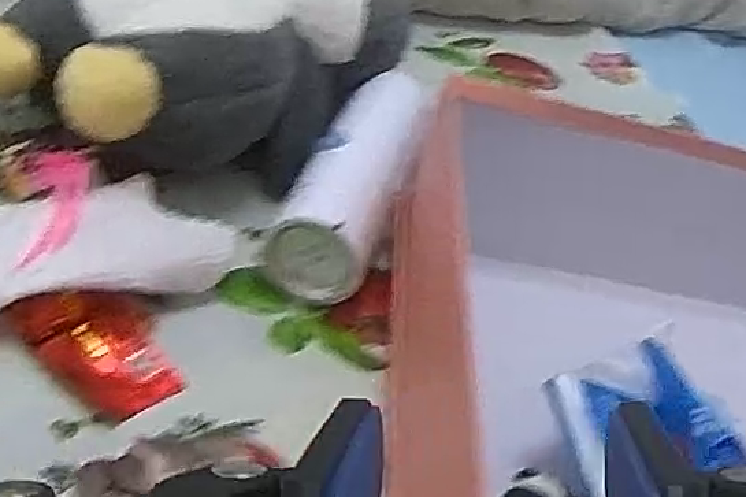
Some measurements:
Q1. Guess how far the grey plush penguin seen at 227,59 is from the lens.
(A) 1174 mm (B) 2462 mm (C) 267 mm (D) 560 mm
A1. (D) 560 mm

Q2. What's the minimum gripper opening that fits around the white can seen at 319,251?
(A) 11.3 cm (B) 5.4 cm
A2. (B) 5.4 cm

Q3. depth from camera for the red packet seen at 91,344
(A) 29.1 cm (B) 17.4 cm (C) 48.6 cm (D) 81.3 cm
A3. (C) 48.6 cm

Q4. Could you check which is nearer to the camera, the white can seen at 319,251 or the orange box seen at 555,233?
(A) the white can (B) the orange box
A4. (A) the white can

